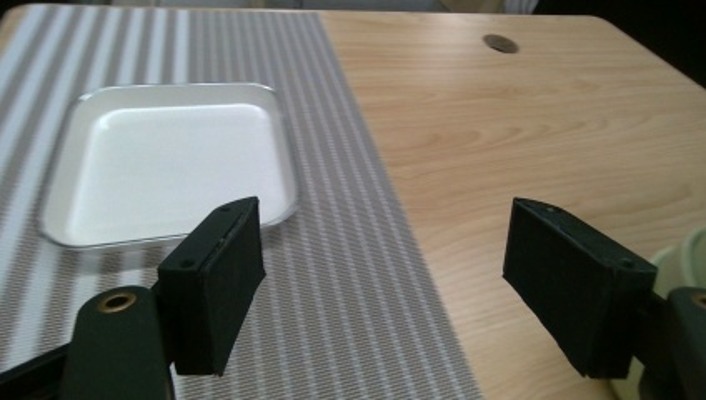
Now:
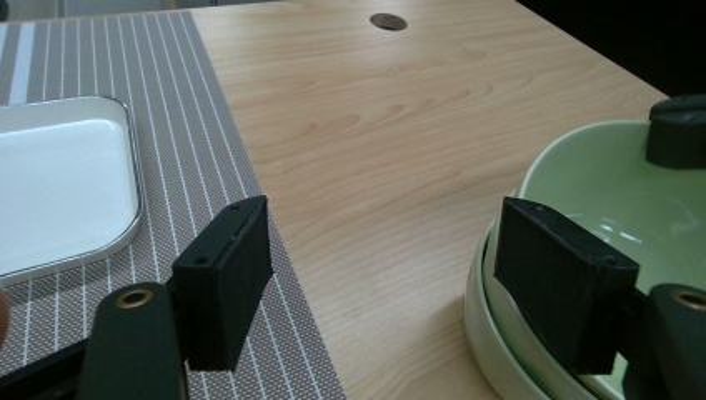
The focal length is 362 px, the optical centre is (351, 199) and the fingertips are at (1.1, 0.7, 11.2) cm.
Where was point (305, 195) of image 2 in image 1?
[435, 202]
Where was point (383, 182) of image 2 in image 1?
[506, 201]
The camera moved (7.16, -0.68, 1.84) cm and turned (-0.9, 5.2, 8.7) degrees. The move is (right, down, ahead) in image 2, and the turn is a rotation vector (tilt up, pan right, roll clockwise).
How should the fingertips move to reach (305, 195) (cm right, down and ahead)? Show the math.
In image 1: (435, 202)
Lens distortion: small
Corrected for the turn = (435, 202) rotated by (0.9, -5.2, -8.7) degrees = (400, 186)
Parallax in x = 400 - 305 = 95 px
Pixels from centre = 400 - 351 = 49 px
Depth = (focal length * move right - pixels from centre * move ahead) / parallax = (362 * 7.16 - 49 * 1.84) / 95 = (2591.92 - 90.16) / 95 = 2501.76 / 95 = 26.3 cm
Right of the camera = (x - centre x) * depth / focal length = (305 - 351) * 26.3 / 362 = -3.3 cm
Down from the camera = (y - centre y) * depth / focal length = (195 - 199) * 26.3 / 362 = -0.3 cm
From the fingertips = (right, down, depth) - fingertips = (-3.3, -0.3, 26.3) - (1.1, 0.7, 11.2) = (-4.4, -1.0, 15.1) cm
Would closing now pinch that exact spot? no
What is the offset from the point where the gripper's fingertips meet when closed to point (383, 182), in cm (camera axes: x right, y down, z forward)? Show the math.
In image 1: (506, 201)
Lens distortion: small
Corrected for the turn = (506, 201) rotated by (0.9, -5.2, -8.7) degrees = (467, 175)
Parallax in x = 467 - 383 = 84 px
Pixels from centre = 467 - 351 = 116 px
Depth = (focal length * move right - pixels from centre * move ahead) / parallax = (362 * 7.16 - 116 * 1.84) / 84 = (2591.92 - 213.44) / 84 = 2378.48 / 84 = 28.3 cm
Right of the camera = (x - centre x) * depth / focal length = (383 - 351) * 28.3 / 362 = 2.5 cm
Down from the camera = (y - centre y) * depth / focal length = (182 - 199) * 28.3 / 362 = -1.3 cm
From the fingertips = (right, down, depth) - fingertips = (2.5, -1.3, 28.3) - (1.1, 0.7, 11.2) = (1.4, -2.0, 17.1) cm
Would closing now pinch that exact spot? no
